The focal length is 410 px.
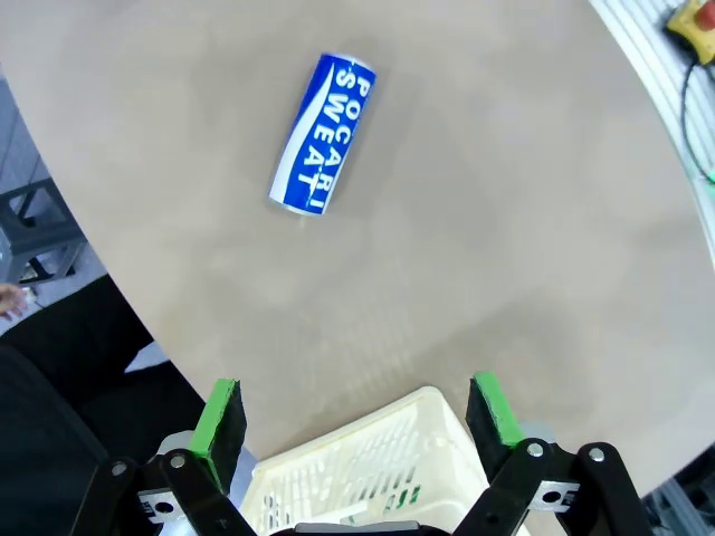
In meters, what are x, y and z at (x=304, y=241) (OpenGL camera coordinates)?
(-0.049, 0.032, -0.380)

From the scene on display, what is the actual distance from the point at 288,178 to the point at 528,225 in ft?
0.729

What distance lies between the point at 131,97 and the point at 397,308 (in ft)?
1.165

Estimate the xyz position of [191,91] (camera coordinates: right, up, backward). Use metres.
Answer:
(-0.162, 0.182, -0.348)

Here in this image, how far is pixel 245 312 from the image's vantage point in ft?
1.326

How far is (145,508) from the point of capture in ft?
0.277

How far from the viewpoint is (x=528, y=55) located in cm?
31.4

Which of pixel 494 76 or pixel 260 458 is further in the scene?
pixel 260 458

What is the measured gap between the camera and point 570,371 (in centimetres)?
39.1

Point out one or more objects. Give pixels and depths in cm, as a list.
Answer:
- can (322,165): 31.6 cm
- basket (369,469): 33.5 cm

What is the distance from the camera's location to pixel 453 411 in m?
0.416

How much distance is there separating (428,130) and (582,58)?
176 millimetres

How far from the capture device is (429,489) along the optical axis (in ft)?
0.860

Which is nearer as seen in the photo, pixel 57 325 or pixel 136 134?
pixel 136 134

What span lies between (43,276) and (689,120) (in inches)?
73.01

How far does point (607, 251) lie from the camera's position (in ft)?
1.164

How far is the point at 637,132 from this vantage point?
0.320m

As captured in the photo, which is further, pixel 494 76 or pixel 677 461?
pixel 677 461
